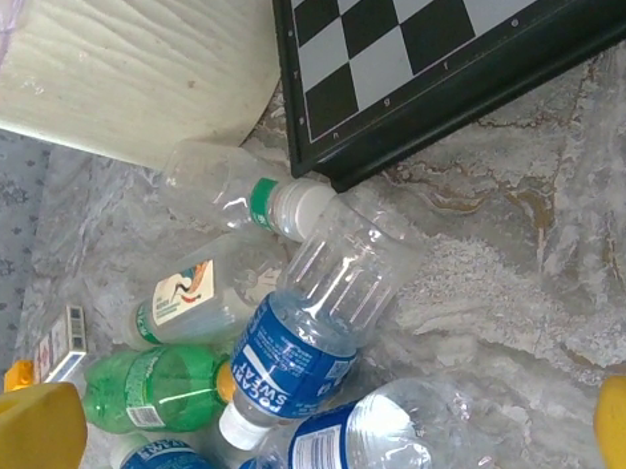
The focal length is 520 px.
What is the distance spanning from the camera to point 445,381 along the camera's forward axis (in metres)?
0.28

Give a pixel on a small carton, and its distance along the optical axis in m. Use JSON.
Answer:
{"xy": [65, 346], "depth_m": 0.566}

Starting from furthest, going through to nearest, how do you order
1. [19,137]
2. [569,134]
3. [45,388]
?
[19,137] → [569,134] → [45,388]

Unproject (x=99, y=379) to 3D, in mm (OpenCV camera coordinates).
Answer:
(-163, 111, 408)

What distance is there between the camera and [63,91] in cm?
34.5

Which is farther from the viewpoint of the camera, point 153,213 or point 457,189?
point 153,213

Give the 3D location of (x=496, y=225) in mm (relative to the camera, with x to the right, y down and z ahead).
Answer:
(98, -5, 272)

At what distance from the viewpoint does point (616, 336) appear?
0.727 ft

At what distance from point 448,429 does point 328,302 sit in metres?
0.08

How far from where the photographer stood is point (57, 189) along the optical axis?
75.6cm

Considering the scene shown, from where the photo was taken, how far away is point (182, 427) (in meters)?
0.37

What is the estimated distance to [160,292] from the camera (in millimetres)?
379

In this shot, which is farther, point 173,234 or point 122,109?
point 173,234

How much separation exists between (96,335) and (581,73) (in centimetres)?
51.5

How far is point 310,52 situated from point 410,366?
215 millimetres

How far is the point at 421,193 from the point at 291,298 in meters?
0.10

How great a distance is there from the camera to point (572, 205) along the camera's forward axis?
246mm

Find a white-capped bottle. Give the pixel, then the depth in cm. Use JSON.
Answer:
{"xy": [247, 193], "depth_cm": 35.0}

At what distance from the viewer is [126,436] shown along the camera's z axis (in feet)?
1.32
